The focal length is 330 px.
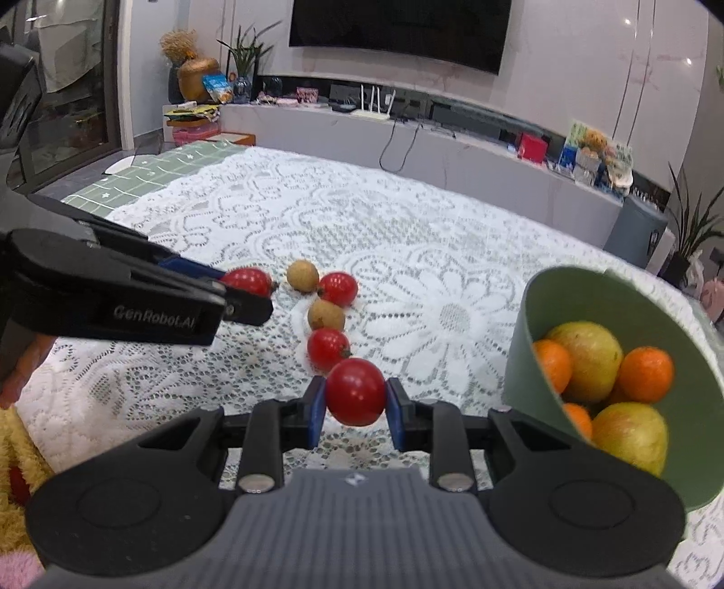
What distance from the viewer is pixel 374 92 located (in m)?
1.647

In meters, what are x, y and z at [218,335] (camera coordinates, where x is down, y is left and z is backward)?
(0.022, 0.102, -0.238)

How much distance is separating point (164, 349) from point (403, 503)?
22.8 cm

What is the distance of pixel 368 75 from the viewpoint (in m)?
1.640

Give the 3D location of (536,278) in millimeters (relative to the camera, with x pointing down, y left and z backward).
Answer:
(-17, -117, -198)

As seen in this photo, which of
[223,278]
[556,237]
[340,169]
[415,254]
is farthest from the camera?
[340,169]

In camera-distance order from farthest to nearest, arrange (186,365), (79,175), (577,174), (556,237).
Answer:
(79,175), (577,174), (556,237), (186,365)

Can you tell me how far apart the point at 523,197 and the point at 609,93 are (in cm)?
84.3

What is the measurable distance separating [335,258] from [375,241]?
0.198 feet

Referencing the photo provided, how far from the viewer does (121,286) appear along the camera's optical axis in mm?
80

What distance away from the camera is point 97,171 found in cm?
167.2

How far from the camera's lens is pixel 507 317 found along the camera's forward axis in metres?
0.294

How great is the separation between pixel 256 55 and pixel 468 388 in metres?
2.374

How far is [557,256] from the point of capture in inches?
16.28

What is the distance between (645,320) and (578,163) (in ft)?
5.506

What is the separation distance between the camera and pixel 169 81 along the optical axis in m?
1.871

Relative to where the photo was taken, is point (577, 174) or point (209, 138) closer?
point (577, 174)

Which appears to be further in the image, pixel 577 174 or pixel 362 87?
pixel 362 87

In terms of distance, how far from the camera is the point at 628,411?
153 millimetres

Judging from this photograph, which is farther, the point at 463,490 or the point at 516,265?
the point at 516,265

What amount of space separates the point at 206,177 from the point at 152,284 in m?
0.455

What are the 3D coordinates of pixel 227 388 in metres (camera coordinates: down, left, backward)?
(0.054, 0.084, -0.206)

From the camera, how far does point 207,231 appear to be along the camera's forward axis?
0.350 meters
